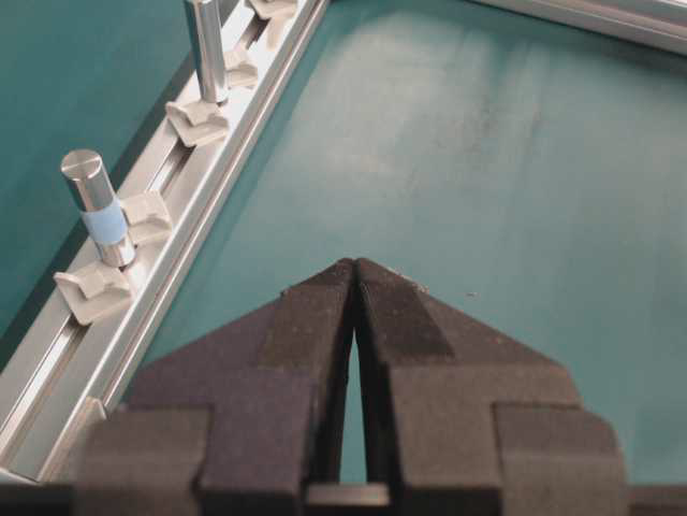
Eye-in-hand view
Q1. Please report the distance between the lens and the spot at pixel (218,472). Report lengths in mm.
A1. 67 mm

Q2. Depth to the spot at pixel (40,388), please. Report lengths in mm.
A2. 223 mm

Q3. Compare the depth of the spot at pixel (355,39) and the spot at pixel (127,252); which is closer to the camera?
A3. the spot at pixel (127,252)

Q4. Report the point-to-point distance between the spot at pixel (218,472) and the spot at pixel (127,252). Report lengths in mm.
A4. 183 mm

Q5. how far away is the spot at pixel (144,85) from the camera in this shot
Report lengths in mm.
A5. 328 mm

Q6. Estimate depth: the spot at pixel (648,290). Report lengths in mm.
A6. 279 mm

